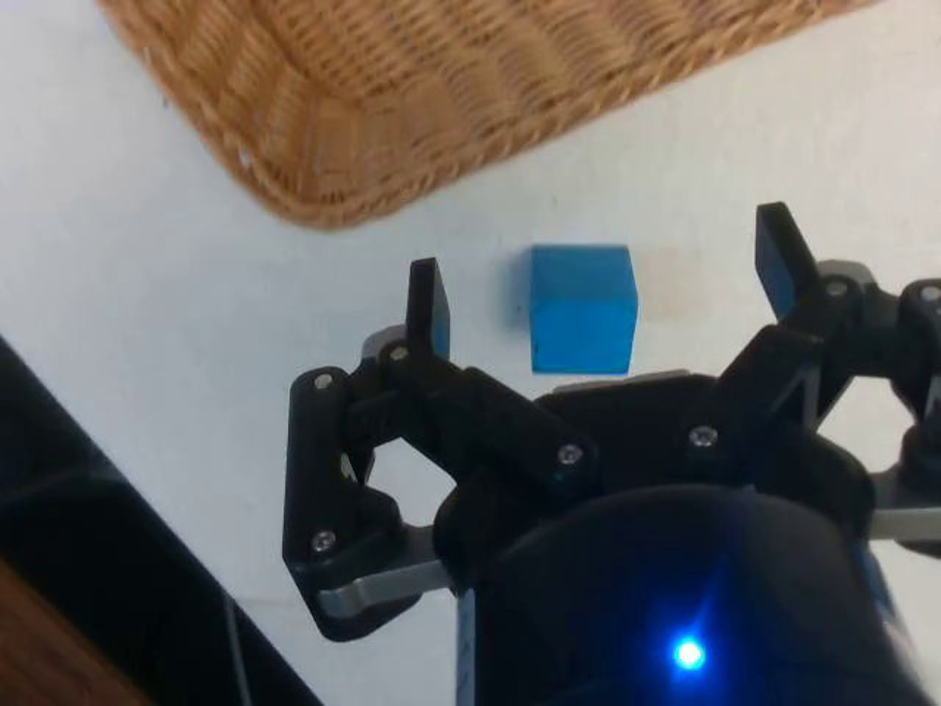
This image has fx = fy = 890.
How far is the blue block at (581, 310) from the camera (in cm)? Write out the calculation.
Physical size ≈ 5.2 cm
Edges: (528, 310), (637, 310)
Size in pixels = 637 - 528 = 109 px
Distance from the camera = focal length · physical size / size in pixels = 890 · 5.2 / 109 = 42.5 cm
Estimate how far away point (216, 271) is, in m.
0.478
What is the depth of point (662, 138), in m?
0.423
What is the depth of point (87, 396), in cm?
54.4
